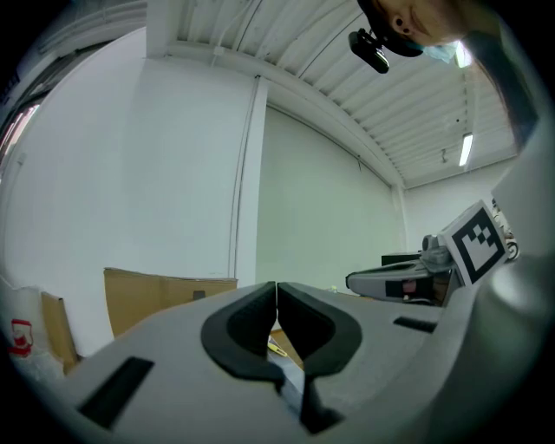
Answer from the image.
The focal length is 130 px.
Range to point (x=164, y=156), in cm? About 49.9 cm
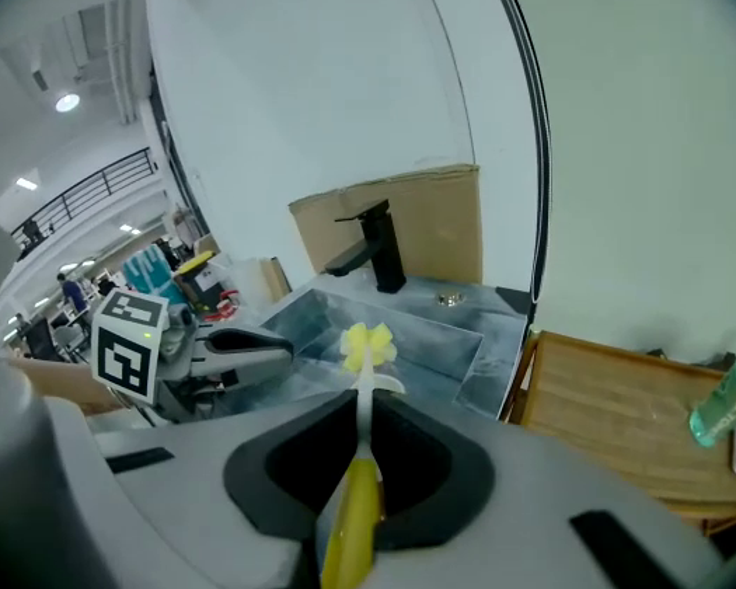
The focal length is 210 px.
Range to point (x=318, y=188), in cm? About 56.3 cm
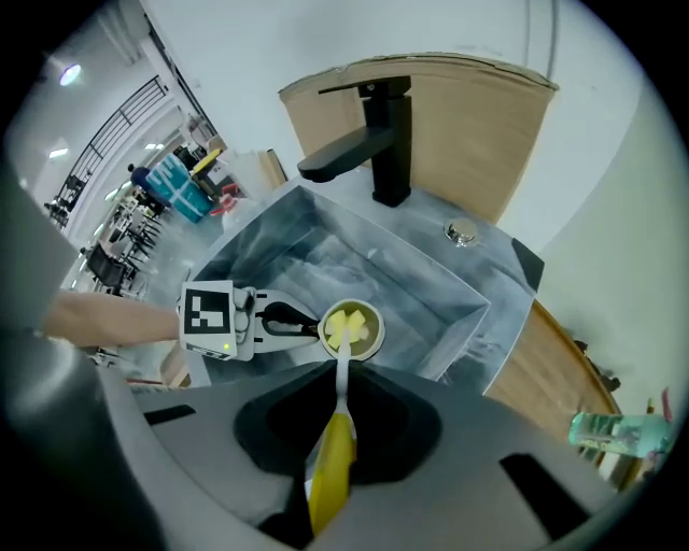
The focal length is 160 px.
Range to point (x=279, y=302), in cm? About 23.7 cm
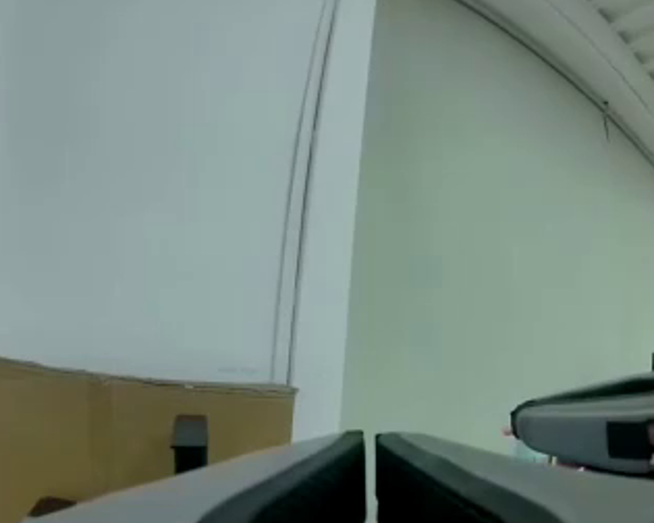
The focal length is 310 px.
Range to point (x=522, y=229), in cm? About 109.6 cm
